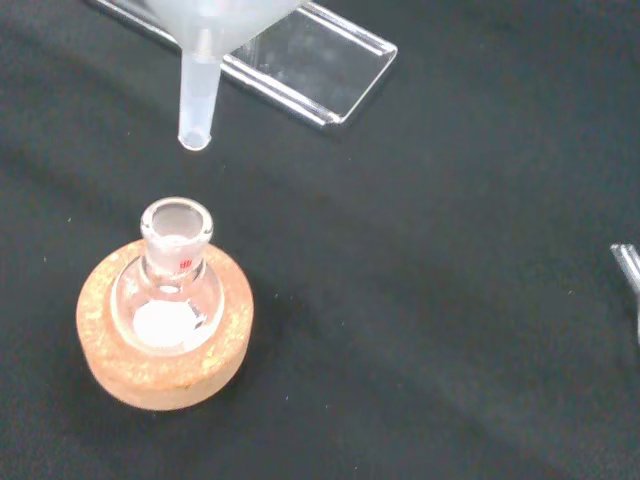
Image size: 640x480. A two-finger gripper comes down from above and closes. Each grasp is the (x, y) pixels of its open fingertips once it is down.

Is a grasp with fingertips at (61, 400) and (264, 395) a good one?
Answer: No

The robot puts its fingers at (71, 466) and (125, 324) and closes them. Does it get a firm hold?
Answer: No

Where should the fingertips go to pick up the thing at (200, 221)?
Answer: [[50, 282], [274, 281]]

